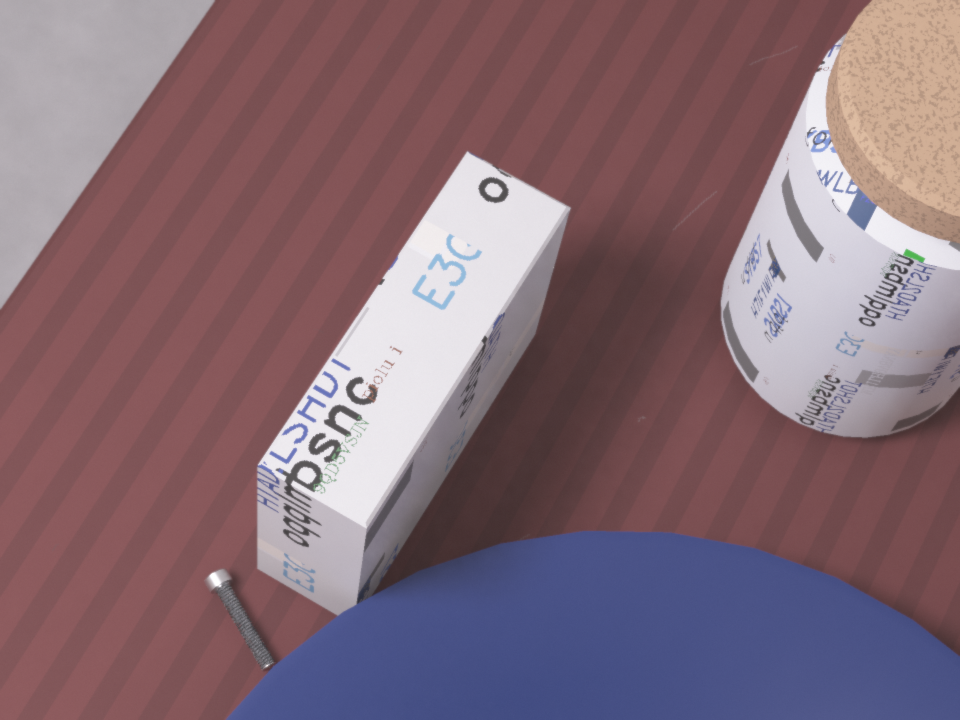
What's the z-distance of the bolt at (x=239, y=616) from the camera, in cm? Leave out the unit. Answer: 53.4
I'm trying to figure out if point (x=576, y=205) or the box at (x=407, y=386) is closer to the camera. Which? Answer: box at (x=407, y=386)
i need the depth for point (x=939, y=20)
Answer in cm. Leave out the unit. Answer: 47.7
